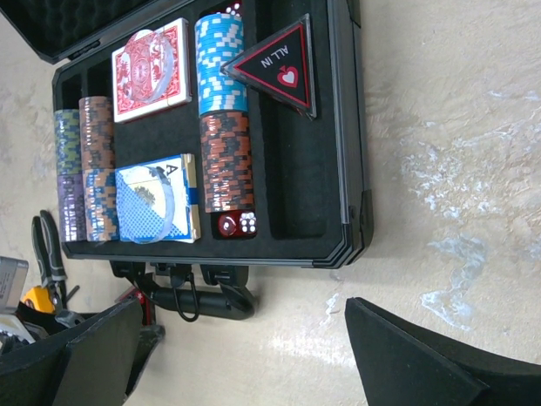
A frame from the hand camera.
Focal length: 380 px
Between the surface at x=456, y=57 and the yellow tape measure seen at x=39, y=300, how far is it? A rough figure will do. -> Roughly 563 mm in a straight line.
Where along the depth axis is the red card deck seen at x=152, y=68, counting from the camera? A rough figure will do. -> Depth: 300 mm.
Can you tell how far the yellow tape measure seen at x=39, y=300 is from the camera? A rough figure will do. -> Maybe 509 mm.
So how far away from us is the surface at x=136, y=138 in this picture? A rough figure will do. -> Maybe 330 mm.
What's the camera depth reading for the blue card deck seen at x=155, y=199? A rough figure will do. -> The depth is 296 mm.
